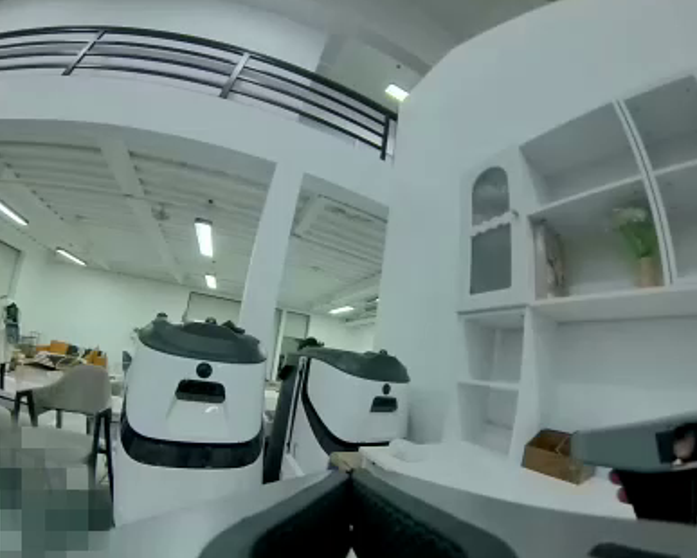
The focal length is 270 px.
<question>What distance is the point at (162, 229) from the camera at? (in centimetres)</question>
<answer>approximately 346.0cm</answer>
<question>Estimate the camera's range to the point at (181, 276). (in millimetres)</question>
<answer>approximately 4542mm</answer>
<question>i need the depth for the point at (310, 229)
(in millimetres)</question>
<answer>approximately 3382mm</answer>
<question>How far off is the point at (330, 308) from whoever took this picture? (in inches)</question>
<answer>approximately 197.3in</answer>
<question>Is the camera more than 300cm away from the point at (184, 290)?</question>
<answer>yes</answer>
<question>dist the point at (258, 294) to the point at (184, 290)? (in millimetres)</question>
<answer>approximately 4020mm</answer>
